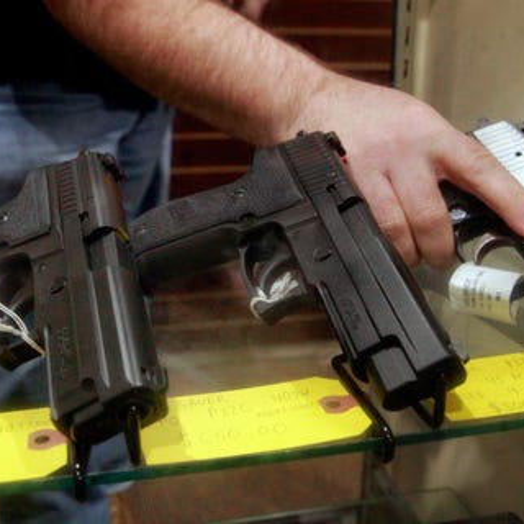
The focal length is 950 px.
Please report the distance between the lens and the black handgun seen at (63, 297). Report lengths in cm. 51.1
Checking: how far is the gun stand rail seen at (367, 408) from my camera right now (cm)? 48.7
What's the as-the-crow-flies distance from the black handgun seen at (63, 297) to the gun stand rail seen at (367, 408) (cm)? 17.1
